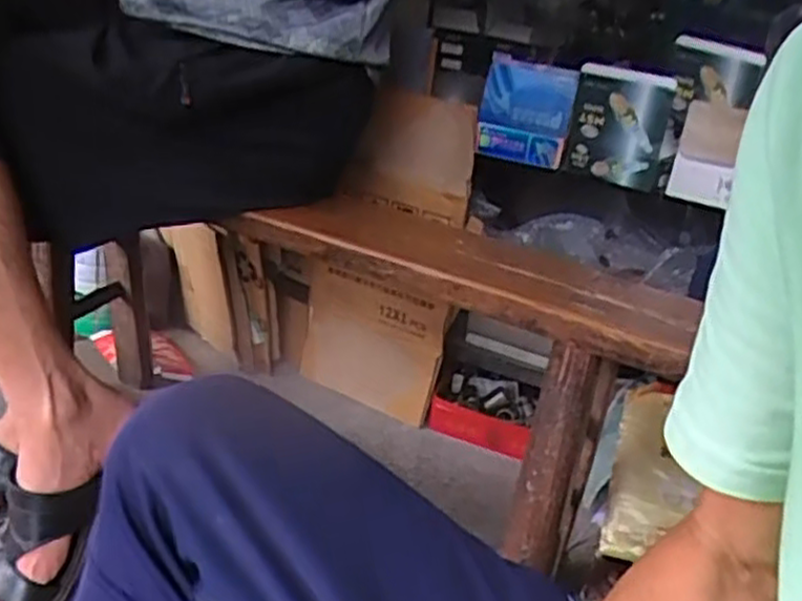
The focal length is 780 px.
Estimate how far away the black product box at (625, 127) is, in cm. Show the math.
Edges: (630, 69), (607, 182)
Real size ≈ 16.5 cm
Size in the image = √((630 - 607)² + (182 - 69)²) = 115 px
Distance from the camera = focal length × real size / size in the image = 780 × 16.5 / 115 = 111.9 cm
